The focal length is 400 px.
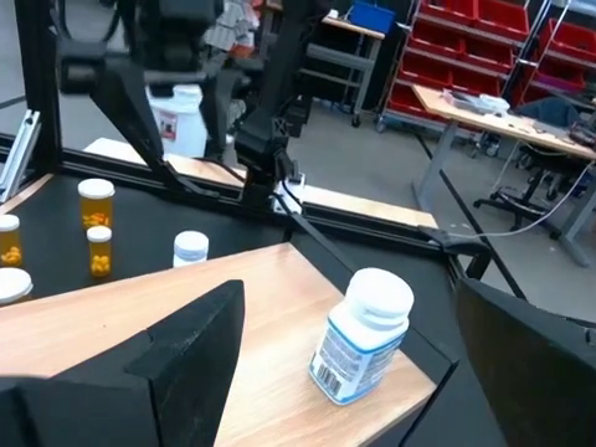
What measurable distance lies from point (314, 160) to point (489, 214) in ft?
4.839

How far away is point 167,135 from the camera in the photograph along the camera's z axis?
2.312 m

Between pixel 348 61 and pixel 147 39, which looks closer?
pixel 147 39

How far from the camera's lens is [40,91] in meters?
0.626

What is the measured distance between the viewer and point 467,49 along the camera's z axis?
13.212 feet

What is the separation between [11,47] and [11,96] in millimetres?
1302

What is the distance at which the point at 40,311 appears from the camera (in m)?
0.275

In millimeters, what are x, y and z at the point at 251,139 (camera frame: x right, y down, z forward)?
(-73, -133, 639)

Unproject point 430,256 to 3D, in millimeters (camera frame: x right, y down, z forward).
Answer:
(247, 61, 741)

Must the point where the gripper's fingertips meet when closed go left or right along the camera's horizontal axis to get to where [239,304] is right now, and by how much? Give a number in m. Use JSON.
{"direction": "left", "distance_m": 0.028}

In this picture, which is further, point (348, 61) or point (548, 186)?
point (348, 61)

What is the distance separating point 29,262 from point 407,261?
0.575m

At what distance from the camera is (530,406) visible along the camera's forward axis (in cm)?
7.4

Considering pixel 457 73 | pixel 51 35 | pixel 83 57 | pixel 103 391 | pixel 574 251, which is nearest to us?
pixel 103 391

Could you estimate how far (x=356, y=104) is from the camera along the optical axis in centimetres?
437.9

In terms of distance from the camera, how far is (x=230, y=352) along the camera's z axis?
94 millimetres

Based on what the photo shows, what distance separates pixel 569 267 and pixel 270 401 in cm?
305.9

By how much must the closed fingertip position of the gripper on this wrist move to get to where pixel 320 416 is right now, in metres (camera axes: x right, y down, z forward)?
(0.001, 0.103, 0.143)

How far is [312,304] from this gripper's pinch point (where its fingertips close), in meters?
0.236

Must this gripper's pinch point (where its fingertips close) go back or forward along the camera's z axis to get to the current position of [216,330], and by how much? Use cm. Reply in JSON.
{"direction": "back", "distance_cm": 2.5}

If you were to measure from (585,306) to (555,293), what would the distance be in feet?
0.558

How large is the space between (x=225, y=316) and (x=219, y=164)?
0.801 m

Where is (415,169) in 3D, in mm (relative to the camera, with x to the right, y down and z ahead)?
(1078, -496, 3649)

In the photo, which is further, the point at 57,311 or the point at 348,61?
the point at 348,61

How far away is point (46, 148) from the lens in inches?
26.42

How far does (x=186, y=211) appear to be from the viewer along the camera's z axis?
0.694 meters

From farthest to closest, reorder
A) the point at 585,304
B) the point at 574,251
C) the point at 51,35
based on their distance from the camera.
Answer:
1. the point at 574,251
2. the point at 585,304
3. the point at 51,35
